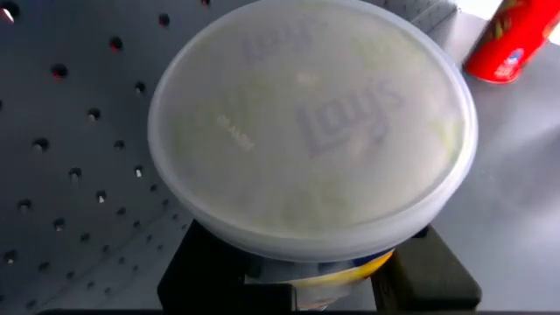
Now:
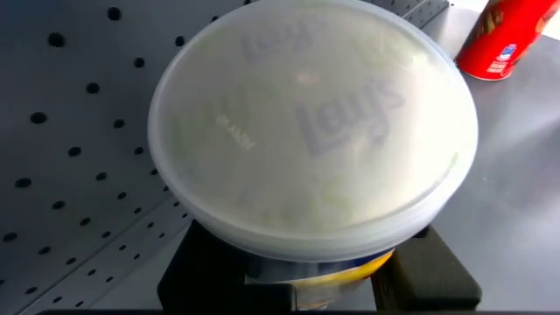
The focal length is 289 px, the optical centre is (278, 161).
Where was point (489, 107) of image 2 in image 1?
[495, 110]
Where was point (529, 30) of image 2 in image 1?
[536, 35]
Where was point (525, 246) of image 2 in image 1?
[529, 244]
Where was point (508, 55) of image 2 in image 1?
[515, 59]
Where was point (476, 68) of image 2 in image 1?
[484, 72]
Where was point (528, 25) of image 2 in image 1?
[535, 31]
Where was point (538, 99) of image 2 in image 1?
[543, 103]
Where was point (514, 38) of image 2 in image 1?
[521, 43]
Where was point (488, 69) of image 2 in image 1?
[495, 72]
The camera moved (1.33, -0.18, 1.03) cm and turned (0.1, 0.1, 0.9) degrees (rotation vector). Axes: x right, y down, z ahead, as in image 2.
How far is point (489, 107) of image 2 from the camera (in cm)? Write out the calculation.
Match in image 1: (495, 110)
Lens distortion: small
With the camera's turn undone = (495, 110) rotated by (-0.1, -0.1, -0.9) degrees = (493, 107)
Disparity in x = 493 - 489 = 4 px, too small to triangulate
Depth by eye ~ 34.4 cm
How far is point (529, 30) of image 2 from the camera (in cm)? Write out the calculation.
Match in image 1: (536, 35)
Lens distortion: small
With the camera's turn undone = (536, 35) rotated by (-0.1, -0.1, -0.9) degrees = (533, 32)
Disparity in x = 533 - 529 = 4 px, too small to triangulate
Depth by eye ~ 29.4 cm
